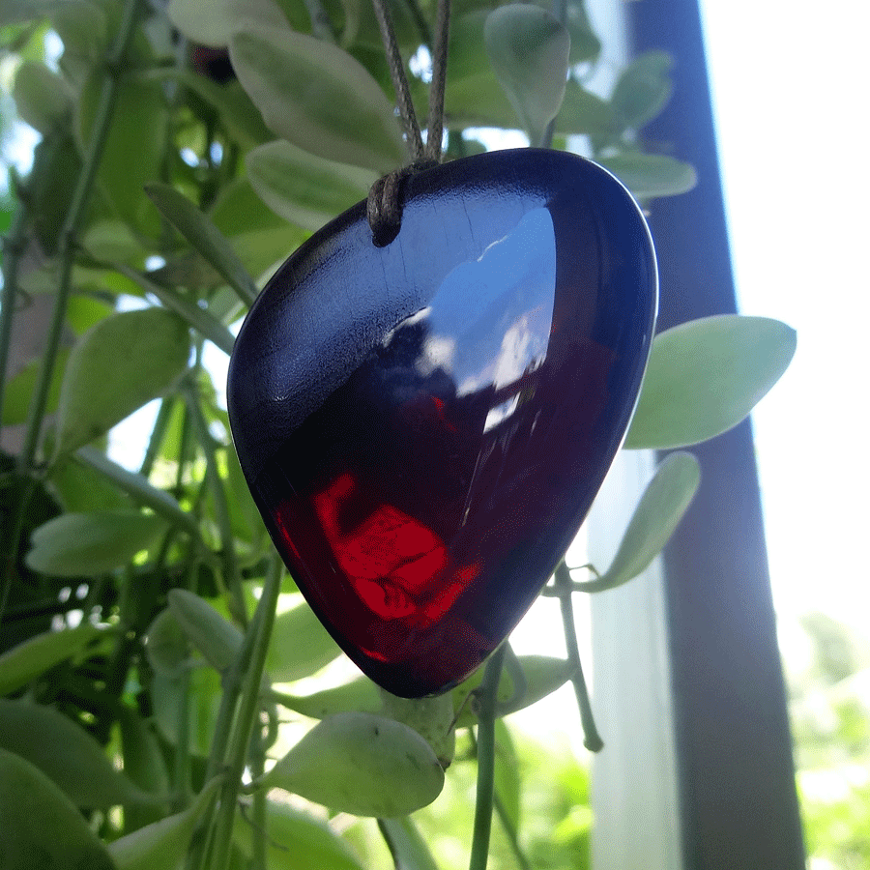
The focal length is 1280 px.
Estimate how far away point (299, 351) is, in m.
0.12
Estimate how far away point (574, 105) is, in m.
0.18
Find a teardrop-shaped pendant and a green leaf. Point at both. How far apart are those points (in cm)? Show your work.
Teardrop-shaped pendant: at (445, 404), depth ≈ 11.2 cm
Green leaf: at (361, 767), depth ≈ 12.7 cm
Offset across the image ≈ 3.7 cm
Depth offset = 12.7 - 11.2 = 1.5 cm
Straight-line distance = √(offset across the image² + depth offset²) = √(3.7² + 1.5²) = 4.0 cm
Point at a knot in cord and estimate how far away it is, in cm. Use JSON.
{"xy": [390, 202], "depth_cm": 11.8}
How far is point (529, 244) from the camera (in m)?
0.11
